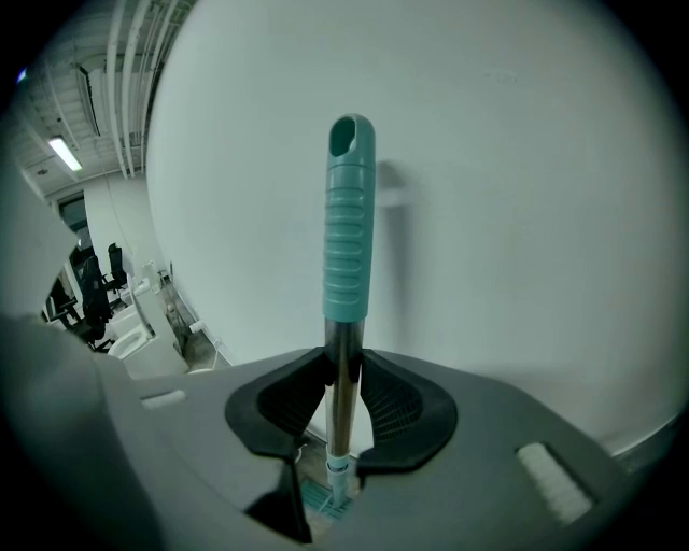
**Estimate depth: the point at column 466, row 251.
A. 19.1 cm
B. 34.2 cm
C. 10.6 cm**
C. 10.6 cm

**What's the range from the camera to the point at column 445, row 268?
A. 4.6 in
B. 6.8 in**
A. 4.6 in

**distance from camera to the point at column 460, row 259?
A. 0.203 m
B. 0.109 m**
B. 0.109 m

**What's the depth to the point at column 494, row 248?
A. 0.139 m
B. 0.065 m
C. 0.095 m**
C. 0.095 m

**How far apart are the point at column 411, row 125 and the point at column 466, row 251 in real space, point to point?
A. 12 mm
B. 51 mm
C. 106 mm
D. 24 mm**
C. 106 mm

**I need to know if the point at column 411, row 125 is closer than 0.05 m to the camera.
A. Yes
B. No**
B. No

